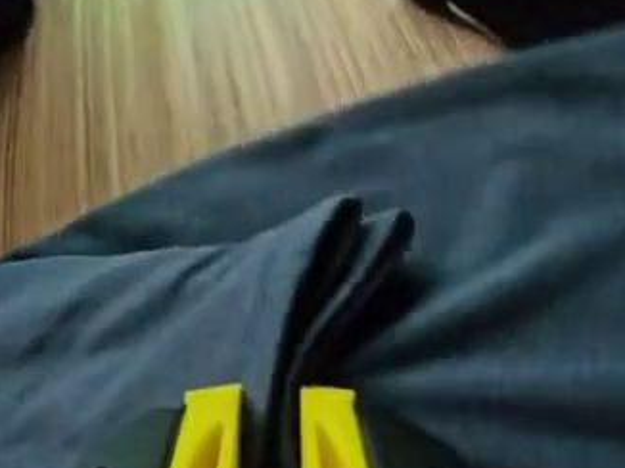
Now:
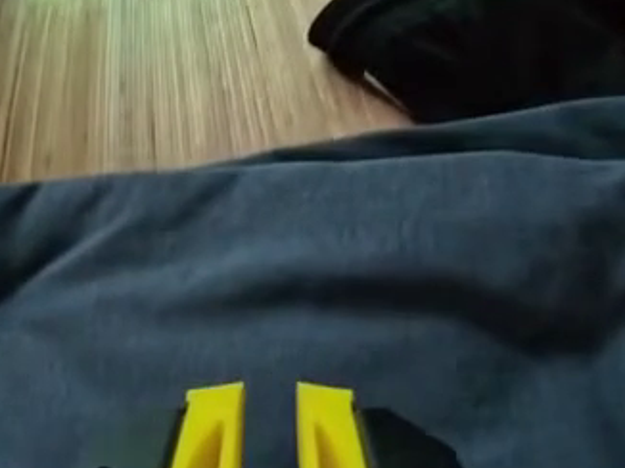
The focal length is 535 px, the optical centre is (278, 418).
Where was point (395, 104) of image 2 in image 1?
[486, 34]
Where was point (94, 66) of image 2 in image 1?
[163, 37]
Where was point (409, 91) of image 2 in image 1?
[499, 18]
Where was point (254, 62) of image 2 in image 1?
[328, 8]
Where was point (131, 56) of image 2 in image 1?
[199, 21]
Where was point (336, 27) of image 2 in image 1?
out of view
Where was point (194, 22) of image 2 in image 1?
out of view
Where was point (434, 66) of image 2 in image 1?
out of view
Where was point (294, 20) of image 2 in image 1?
out of view
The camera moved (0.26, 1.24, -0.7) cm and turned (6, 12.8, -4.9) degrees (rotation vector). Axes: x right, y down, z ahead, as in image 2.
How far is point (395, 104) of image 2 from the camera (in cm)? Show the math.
Same point in image 1: (486, 34)
Lens distortion: too large to triangulate
Depth by eye ≈ 28.6 cm
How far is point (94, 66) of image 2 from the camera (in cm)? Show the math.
Same point in image 1: (163, 37)
Lens distortion: too large to triangulate
Depth by eye ≈ 36.8 cm
